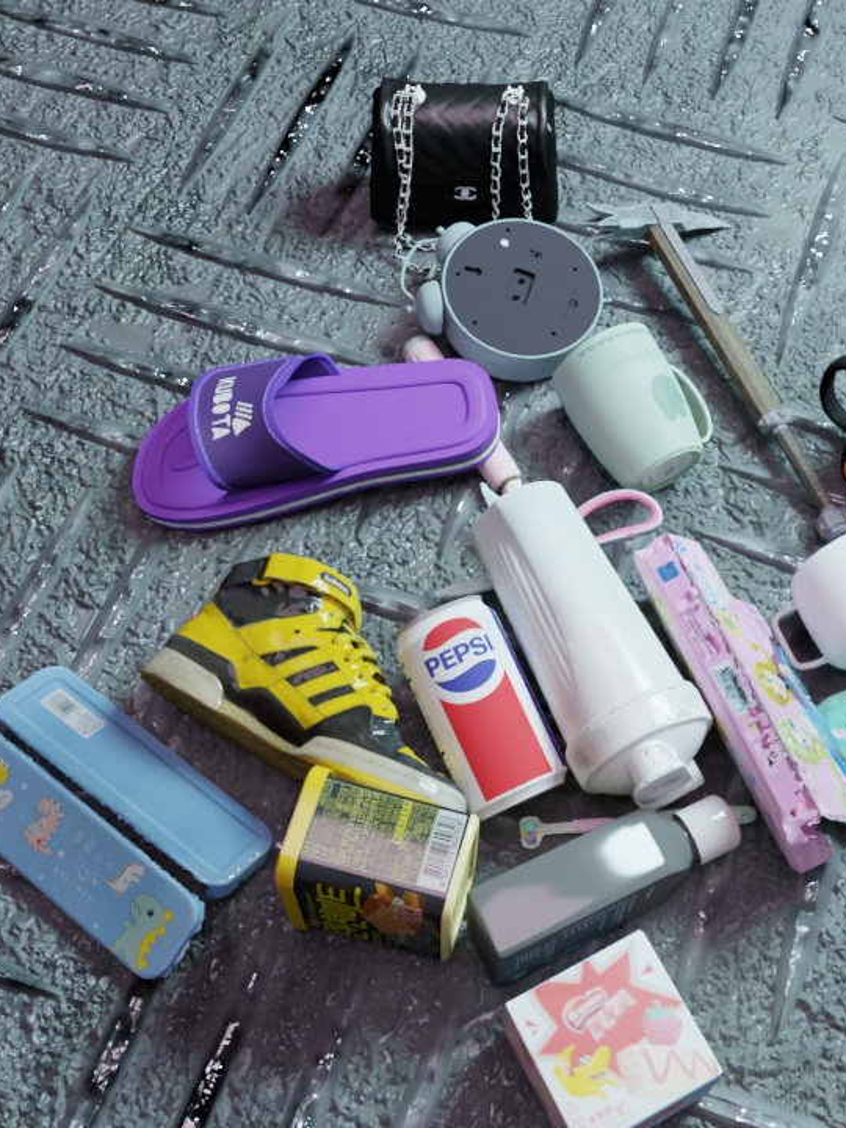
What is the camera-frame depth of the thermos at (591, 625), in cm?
93.5
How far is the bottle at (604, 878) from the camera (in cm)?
88.5
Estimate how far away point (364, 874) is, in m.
0.824
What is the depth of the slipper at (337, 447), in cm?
101.5
